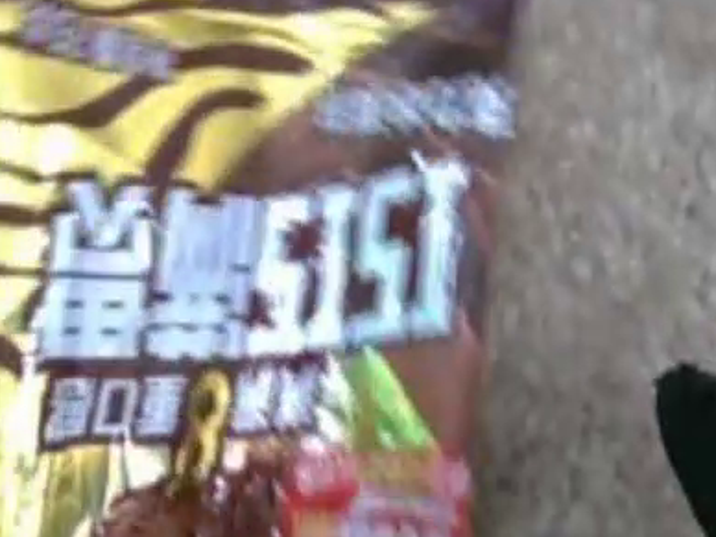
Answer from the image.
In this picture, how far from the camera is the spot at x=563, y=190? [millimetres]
143 millimetres
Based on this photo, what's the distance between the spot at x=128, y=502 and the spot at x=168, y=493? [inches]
0.2 inches
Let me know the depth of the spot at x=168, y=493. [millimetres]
108 millimetres
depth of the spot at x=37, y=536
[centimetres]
10.0 centimetres
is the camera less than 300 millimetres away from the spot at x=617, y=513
yes
